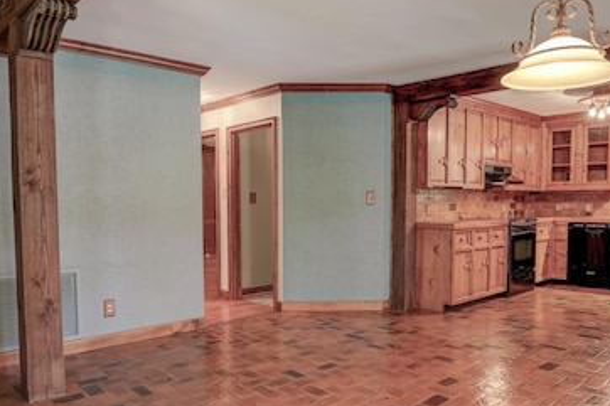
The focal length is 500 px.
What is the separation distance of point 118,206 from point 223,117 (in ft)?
7.63

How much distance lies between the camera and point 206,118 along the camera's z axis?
247 inches

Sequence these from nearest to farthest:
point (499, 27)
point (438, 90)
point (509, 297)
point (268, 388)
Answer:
point (268, 388), point (499, 27), point (438, 90), point (509, 297)

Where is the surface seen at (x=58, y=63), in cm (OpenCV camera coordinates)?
(-183, -103, 371)

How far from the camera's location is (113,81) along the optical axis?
3.99 m

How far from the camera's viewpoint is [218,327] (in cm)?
458

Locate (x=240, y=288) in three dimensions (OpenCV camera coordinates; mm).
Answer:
(-794, 1046, 5984)

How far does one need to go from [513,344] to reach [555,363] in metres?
0.48

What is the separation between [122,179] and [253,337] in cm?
171

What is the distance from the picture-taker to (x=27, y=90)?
2.86 meters

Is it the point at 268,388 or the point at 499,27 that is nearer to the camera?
the point at 268,388

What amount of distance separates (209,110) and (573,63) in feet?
15.6

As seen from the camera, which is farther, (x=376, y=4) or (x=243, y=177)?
(x=243, y=177)

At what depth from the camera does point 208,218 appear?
7.81 meters

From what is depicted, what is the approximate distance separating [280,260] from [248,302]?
0.85m

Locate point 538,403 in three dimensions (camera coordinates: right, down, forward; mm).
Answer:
(1323, 1149, 2868)

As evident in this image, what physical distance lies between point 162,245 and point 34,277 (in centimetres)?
145

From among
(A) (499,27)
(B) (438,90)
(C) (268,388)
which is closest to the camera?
(C) (268,388)

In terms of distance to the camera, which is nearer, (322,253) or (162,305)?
(162,305)

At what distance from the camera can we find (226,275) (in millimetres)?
6029

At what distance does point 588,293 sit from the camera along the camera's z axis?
6.41 metres

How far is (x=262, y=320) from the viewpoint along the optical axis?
4.83 meters

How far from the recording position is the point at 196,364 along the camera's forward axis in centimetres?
350
